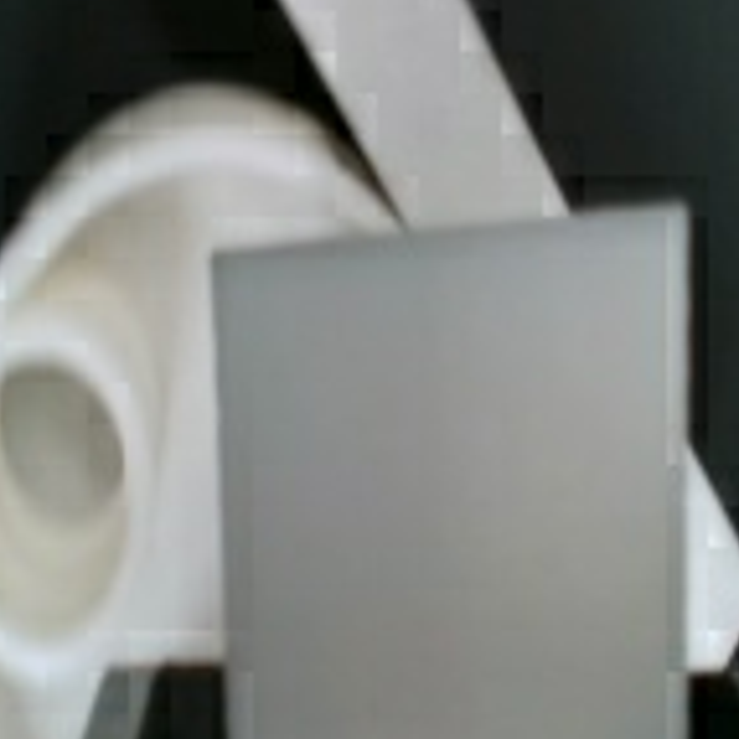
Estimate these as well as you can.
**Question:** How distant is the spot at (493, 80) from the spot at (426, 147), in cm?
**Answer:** 1.2 cm

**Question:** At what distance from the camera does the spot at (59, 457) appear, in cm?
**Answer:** 14.5 cm

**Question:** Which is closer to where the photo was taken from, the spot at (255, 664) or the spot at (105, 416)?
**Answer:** the spot at (255, 664)

